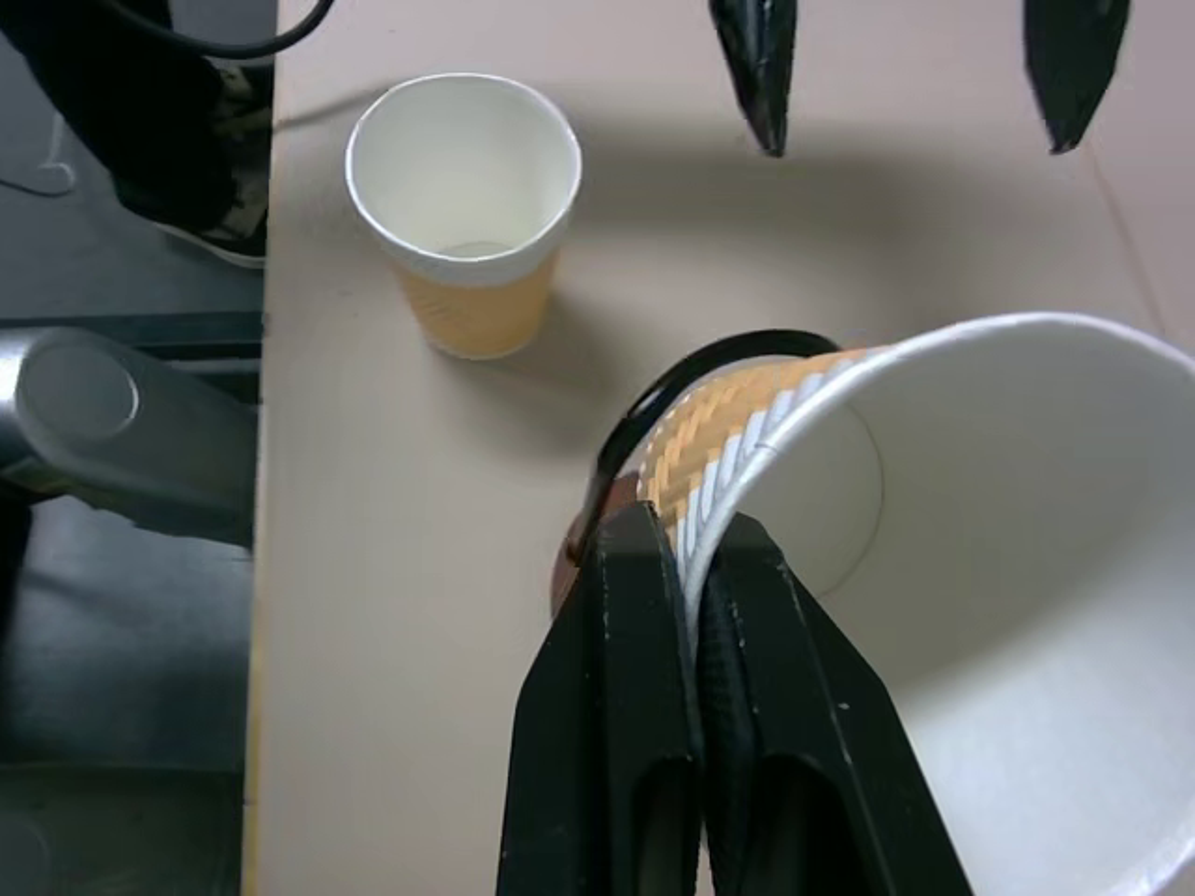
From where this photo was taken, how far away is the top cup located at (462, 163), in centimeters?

Relative to the camera, the top cup located at (462, 163) sits at a depth of 26.3 centimeters.

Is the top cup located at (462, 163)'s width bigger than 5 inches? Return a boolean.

False

